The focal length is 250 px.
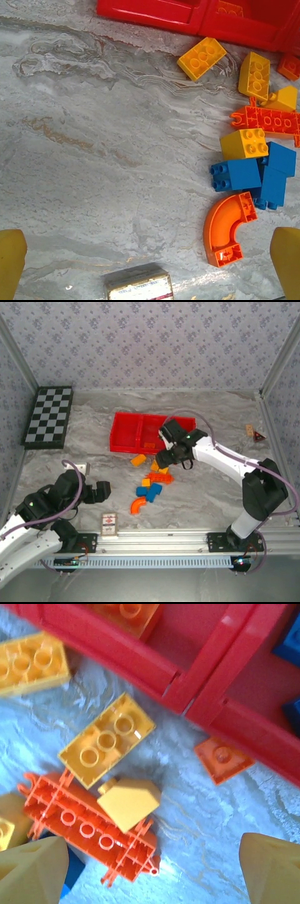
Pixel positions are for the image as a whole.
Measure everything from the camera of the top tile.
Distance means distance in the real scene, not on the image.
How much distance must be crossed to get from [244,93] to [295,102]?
6.7 cm

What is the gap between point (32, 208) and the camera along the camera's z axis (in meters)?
0.220

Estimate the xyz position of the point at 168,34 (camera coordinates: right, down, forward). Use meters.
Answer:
(0.023, -0.148, 0.313)

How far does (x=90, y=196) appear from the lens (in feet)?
0.783

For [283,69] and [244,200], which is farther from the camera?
[283,69]

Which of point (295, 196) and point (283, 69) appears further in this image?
point (283, 69)

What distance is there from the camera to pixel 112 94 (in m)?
0.270

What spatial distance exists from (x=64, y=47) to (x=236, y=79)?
222mm

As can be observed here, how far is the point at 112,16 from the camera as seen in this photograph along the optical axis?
26.7 cm

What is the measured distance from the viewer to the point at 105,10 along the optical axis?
259 millimetres

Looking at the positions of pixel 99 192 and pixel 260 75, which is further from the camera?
pixel 260 75

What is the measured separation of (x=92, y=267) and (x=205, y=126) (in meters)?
0.198

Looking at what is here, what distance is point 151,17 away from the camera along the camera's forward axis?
27.4 cm

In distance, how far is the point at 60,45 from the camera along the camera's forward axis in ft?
0.865

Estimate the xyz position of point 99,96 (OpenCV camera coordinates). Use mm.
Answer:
(-55, -58, 265)

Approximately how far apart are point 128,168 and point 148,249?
0.275 feet

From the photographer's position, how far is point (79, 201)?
9.22 inches
